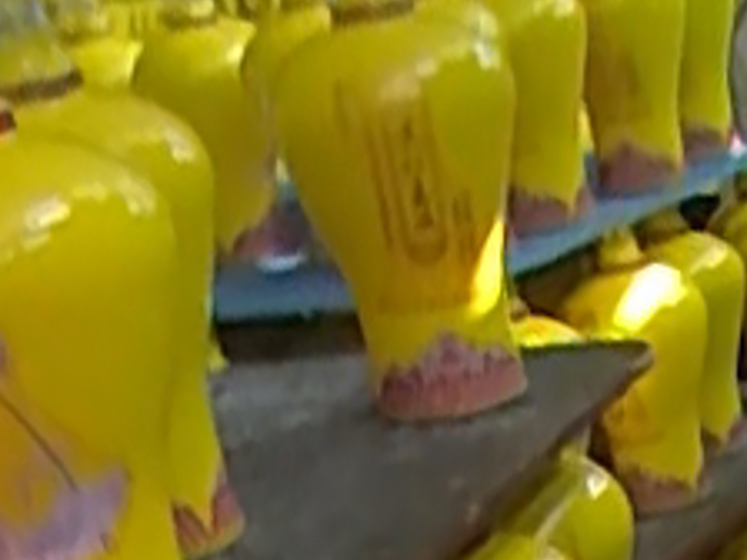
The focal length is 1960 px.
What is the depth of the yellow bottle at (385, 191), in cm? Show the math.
Edge pixels: (390, 15), (409, 422)
True size ≈ 16.5 cm
Size in the image = √((409 - 390)² + (422 - 15)²) = 407 px
Depth = focal length · true size / size in the image = 1960 · 16.5 / 407 = 79.5 cm
